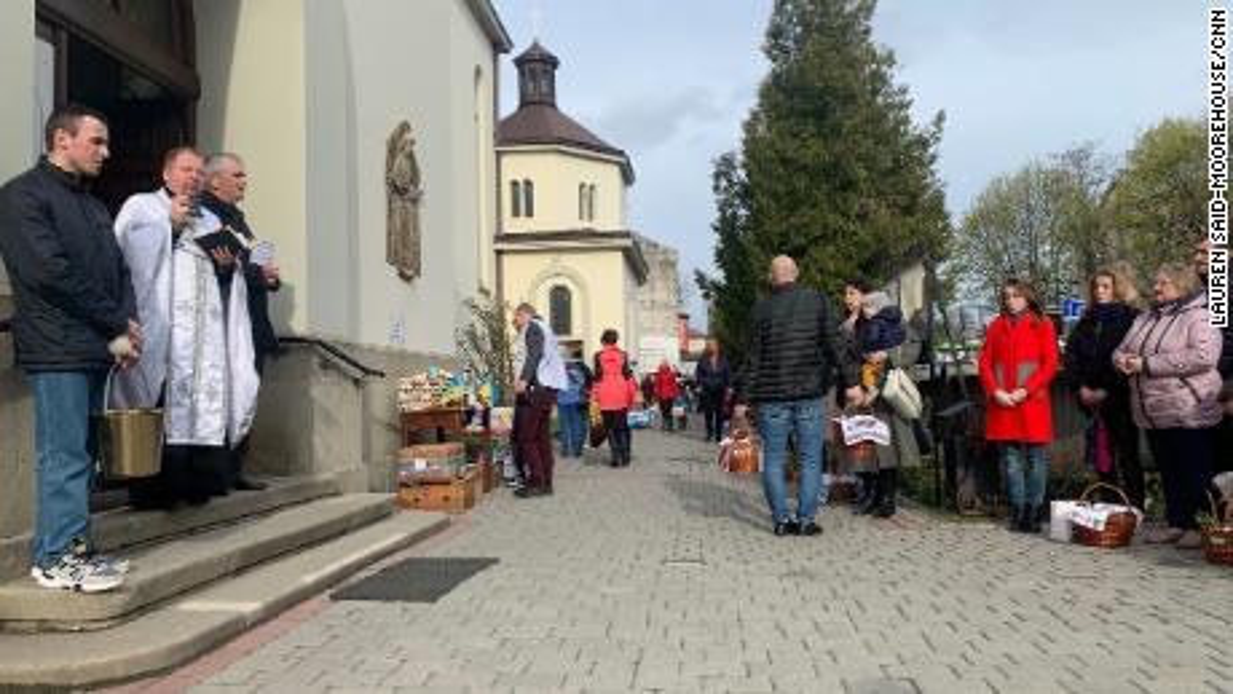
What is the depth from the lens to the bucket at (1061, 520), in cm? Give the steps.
Edges: (1063, 500), (1059, 542)
Physical span across the line of sight: about 30.2 cm
Span in pixels = sqrt((1063 - 1059)^2 + (542 - 500)^2) = 42 px
Focal length: about 1300 px
Depth = focal length * physical span / span in pixels = 1300 * 30.2 / 42 = 934.8 cm
